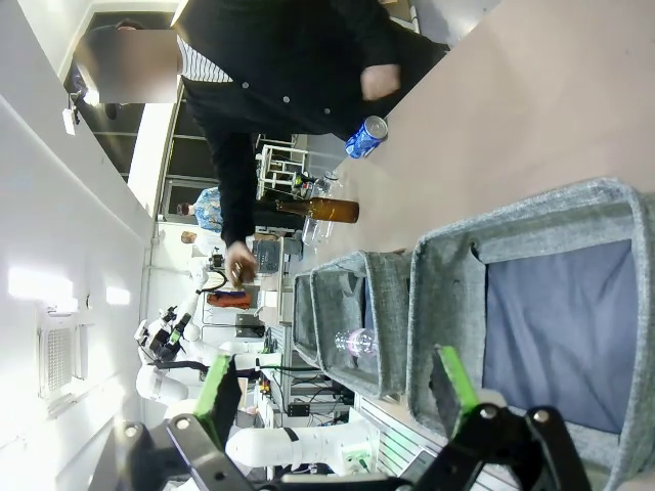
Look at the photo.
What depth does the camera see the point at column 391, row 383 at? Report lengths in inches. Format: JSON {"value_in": 19.4}
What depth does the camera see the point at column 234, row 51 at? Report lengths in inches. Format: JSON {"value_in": 25.7}
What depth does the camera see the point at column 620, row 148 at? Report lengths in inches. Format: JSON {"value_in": 9.4}
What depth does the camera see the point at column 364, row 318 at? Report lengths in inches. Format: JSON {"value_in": 30.1}
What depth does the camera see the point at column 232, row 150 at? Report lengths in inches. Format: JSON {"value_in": 37.8}
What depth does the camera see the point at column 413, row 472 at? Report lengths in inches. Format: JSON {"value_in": 25.9}
